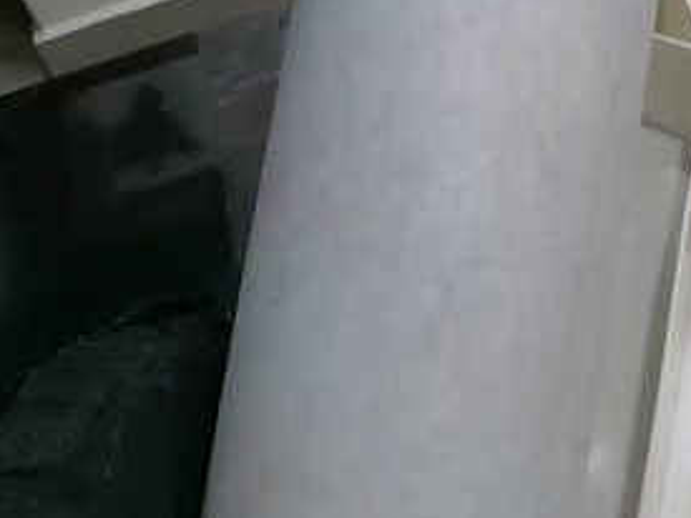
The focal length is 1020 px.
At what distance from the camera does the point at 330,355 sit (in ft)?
0.242

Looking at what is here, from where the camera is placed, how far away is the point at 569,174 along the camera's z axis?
75 mm

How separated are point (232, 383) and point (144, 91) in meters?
0.274

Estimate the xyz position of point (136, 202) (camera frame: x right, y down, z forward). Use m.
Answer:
(-0.060, -0.017, 0.308)

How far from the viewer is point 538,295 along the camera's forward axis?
74mm

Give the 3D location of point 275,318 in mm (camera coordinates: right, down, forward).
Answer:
(-5, 4, 77)

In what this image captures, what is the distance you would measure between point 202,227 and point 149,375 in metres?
0.213

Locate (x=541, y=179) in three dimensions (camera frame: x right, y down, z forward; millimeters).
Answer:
(15, -6, 74)

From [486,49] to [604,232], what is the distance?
0.059ft

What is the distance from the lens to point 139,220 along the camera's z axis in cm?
30.3

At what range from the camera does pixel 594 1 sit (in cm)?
7.5

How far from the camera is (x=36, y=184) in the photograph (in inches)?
12.79

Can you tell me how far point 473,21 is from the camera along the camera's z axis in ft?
0.238

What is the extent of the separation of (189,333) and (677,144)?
0.185m

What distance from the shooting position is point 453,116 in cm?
7.2

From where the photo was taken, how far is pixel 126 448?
0.078m

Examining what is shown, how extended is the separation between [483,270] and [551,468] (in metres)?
0.016
